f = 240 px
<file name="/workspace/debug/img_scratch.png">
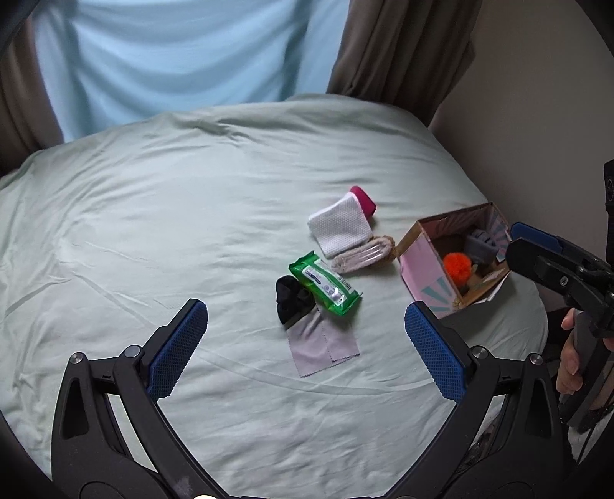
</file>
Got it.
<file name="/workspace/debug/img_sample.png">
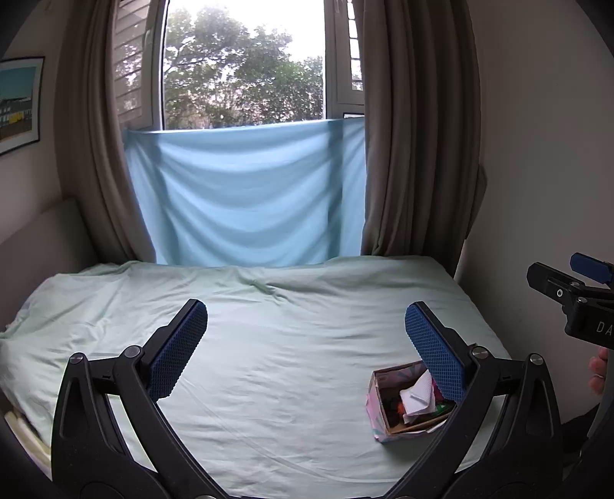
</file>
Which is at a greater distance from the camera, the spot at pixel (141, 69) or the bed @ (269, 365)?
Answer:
spot at pixel (141, 69)
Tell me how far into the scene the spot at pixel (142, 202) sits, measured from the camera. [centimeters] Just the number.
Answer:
101.3
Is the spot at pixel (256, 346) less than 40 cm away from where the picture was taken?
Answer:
no
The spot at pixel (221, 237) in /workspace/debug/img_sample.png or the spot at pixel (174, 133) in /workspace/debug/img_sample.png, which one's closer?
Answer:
spot at pixel (174, 133) in /workspace/debug/img_sample.png
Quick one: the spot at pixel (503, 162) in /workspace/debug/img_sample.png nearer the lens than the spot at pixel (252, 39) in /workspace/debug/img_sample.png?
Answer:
yes
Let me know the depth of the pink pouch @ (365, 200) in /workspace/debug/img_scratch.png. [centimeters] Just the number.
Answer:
44.1
